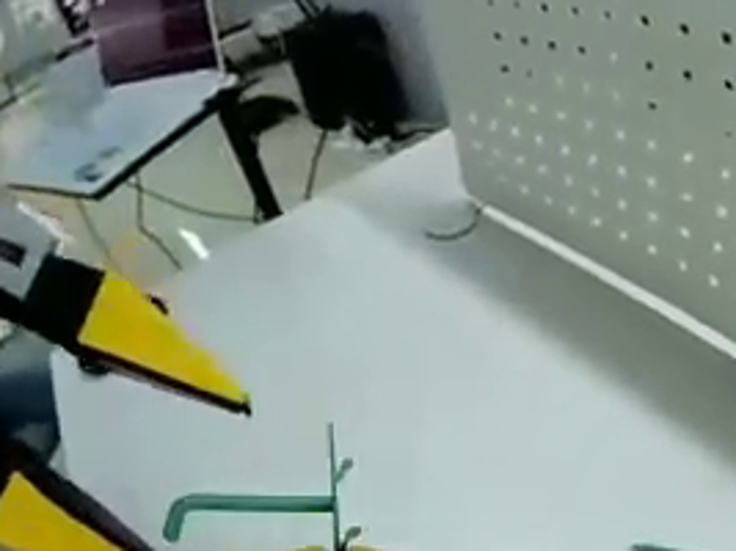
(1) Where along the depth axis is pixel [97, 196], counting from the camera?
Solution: approximately 598 mm
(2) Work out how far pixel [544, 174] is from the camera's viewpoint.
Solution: approximately 425 mm
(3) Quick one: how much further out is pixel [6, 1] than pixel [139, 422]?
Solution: approximately 4026 mm
